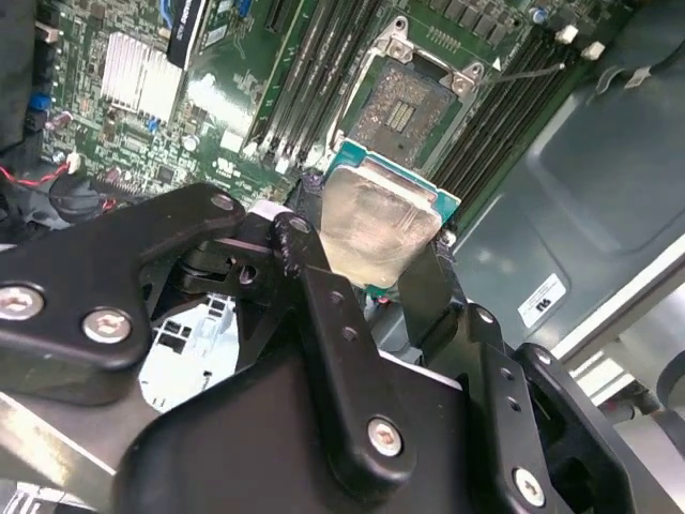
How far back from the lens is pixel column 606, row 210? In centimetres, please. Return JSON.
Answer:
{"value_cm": 21.5}
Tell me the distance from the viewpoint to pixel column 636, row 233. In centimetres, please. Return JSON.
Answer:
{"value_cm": 19.2}
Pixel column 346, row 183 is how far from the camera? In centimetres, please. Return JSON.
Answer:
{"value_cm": 13.7}
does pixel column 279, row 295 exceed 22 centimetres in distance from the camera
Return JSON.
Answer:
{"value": false}
